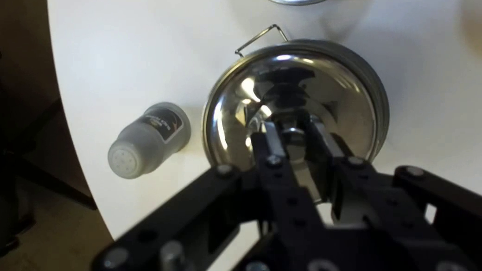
**Suppose the picture is mirrored left-to-right. Is the lid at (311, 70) then to the right or left of the grey bottle at (154, 137)?**
left

**In a depth visualization where nearer surfaces are drawn brighter, which would appear brighter, the lid or the grey bottle at (154, 137)?**
the lid

**To give the grey bottle at (154, 137) more sideways clearance from the lid, which way should the grey bottle at (154, 137) be slid in the image, left or right?**
left

**A scanner reads this picture one horizontal line at a time, beginning with the top line. Which of the lid or the grey bottle at (154, 137) does it reach first?**
the lid

